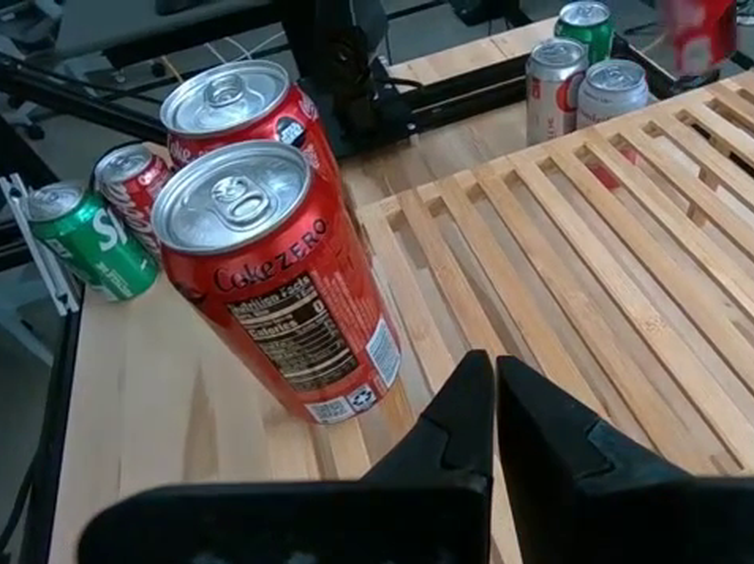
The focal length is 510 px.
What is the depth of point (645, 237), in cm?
30.2
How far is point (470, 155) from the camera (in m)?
0.626
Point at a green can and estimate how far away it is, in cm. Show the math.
Position in the image: (75, 223)
Endpoints: (67, 263), (115, 215)
Size in pixels = sqrt((115 - 67)**2 + (263 - 215)**2) = 68 px
Actual size ~ 6.5 cm
Depth = focal length * actual size / size in pixels = 510 * 6.5 / 68 = 48.8 cm
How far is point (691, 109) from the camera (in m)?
0.376
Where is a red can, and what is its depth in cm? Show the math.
Position in the image: (241, 103)
Endpoints: (162, 108), (319, 123)
Size in pixels = sqrt((319 - 162)**2 + (123 - 108)**2) = 158 px
Actual size ~ 6.4 cm
Depth = focal length * actual size / size in pixels = 510 * 6.4 / 158 = 20.7 cm
